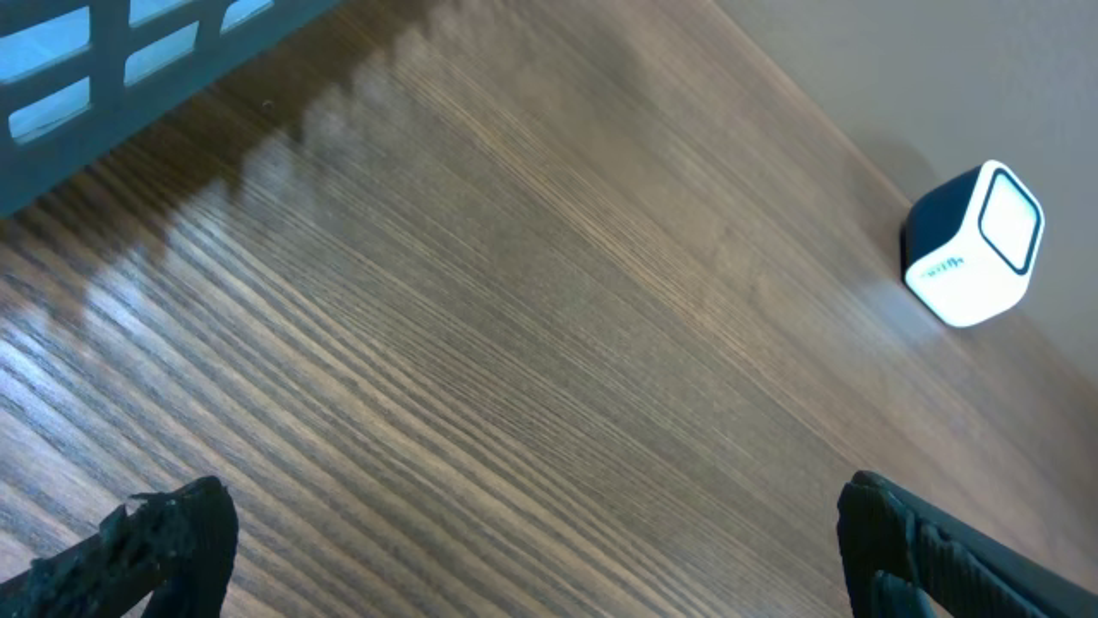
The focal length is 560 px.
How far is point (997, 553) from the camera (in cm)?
6.7
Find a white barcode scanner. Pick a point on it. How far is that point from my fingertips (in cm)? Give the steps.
Where the fingertips would meet: pixel (544, 507), depth ≈ 9.5 cm
White barcode scanner: pixel (970, 237), depth ≈ 45.6 cm
Ahead = object depth − fingertip depth = 45.6 − 9.5 = 36.1 cm
Right of the fingertips ≈ 34.8 cm
Down from the fingertips ≈ -9.4 cm
Straight-line distance = √(ahead² + right² + down²) = √(36.1² + 34.8² + (-9.4)²) = 51.0 cm
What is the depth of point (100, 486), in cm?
15.0
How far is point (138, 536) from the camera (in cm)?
7.1
